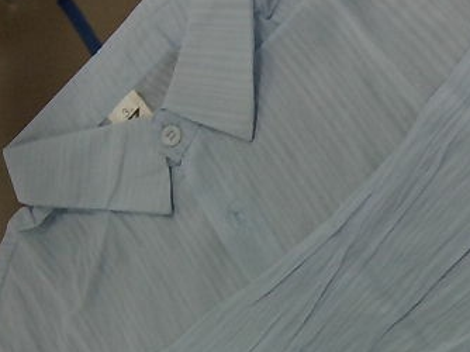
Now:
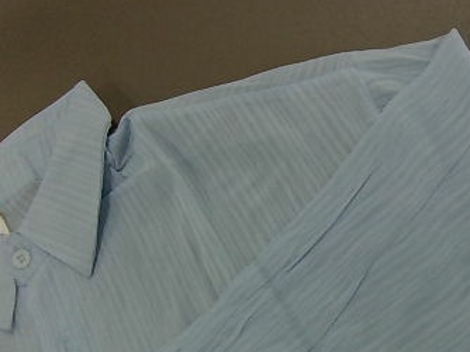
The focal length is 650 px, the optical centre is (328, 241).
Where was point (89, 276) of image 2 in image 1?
[250, 139]
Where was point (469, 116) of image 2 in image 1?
out of view
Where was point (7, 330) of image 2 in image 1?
[167, 214]
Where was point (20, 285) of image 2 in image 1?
[173, 164]
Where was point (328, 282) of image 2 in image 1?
out of view
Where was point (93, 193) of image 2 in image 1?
[242, 48]
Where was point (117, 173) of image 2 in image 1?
[267, 21]
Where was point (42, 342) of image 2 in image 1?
[210, 217]
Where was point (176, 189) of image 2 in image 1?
[337, 25]
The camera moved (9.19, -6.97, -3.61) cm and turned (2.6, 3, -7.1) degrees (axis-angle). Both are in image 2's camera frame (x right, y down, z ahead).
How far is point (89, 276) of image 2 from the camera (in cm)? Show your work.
Same point in image 1: (250, 139)
Lens distortion: small
Corrected for the turn = (250, 139) rotated by (-2.6, -3, 7.1) degrees = (227, 157)
Disparity in x = 227 - 89 = 138 px
Pixels from centre = 227 - 328 = -101 px
Depth = (focal length * move right - pixels from centre * move ahead) / disparity = (650 * 9.19 - (-101) * (-3.61)) / 138 = (5973.5 - 364.61) / 138 = 5608.89 / 138 = 40.6 cm
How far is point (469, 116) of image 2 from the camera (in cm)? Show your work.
Same point in image 1: out of view, so can't triangulate
Estimated depth ~ 33.5 cm
